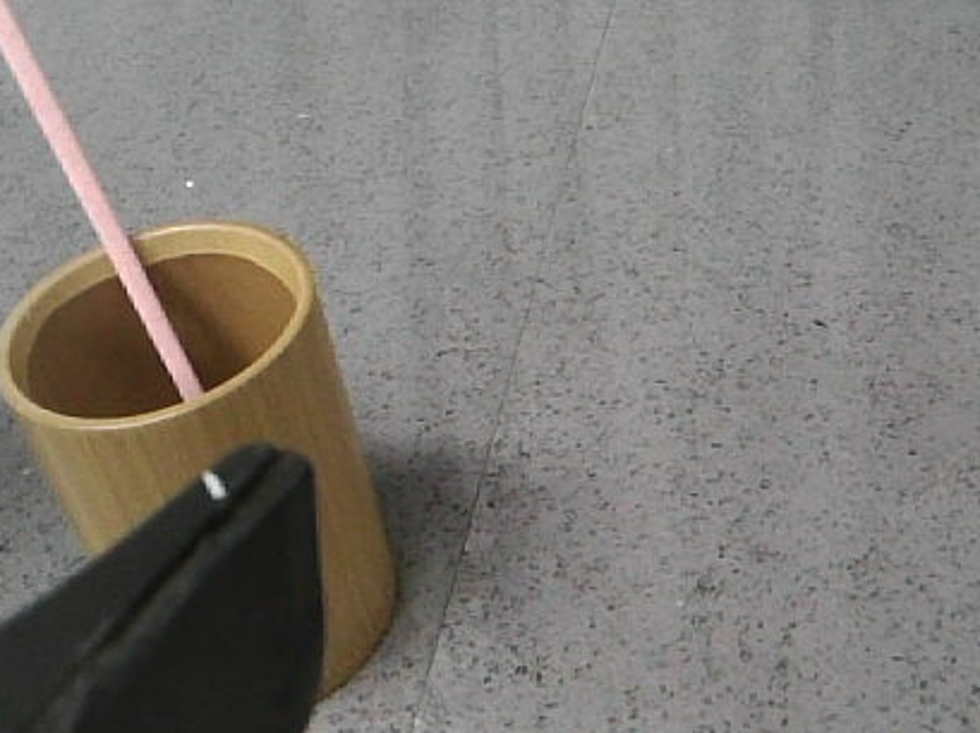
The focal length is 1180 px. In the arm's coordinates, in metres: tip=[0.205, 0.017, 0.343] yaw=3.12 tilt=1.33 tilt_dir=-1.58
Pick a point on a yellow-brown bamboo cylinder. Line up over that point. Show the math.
Yellow-brown bamboo cylinder: at (192, 427)
Going straight down, the gripper lands: below the image
Offset right in the image ≈ -0.120 m
Offset up in the image ≈ 0.129 m
Image right, in the arm's axes = (cos(yaw), sin(yaw)) = (cos(3.12), sin(3.12)) = (-1.000, 0.022)
Image up, in the arm's axes = (-sin(yaw), cos(yaw)) = (-0.022, -1.000)
Move = offset right × image right + offset up × image up = -0.120 × (-1.000, 0.022) + 0.129 × (-0.022, -1.000) = (0.117, -0.132) m
New position = tip + move = (0.205, 0.017) + (0.117, -0.132) = (0.322, -0.115) m
Length of the move = √(0.117² + (-0.132)²) = 0.176 m
Already lined up (within 0.02 m)? 0.176 ≥ 0.02, so no
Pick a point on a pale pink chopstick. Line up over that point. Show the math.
Pale pink chopstick: at (80, 164)
Going straight down, the gripper lands: below the image
Offset right in the image ≈ -0.160 m
Offset up in the image ≈ 0.198 m
Image right, in the arm's axes = (cos(yaw), sin(yaw)) = (cos(3.12), sin(3.12)) = (-1.000, 0.022)
Image up, in the arm's axes = (-sin(yaw), cos(yaw)) = (-0.022, -1.000)
Move = offset right × image right + offset up × image up = -0.160 × (-1.000, 0.022) + 0.198 × (-0.022, -1.000) = (0.156, -0.202) m
New position = tip + move = (0.205, 0.017) + (0.156, -0.202) = (0.361, -0.185) m
Length of the move = √(0.156² + (-0.202)²) = 0.255 m
Already lined up (within 0.02 m)? 0.255 ≥ 0.02, so no
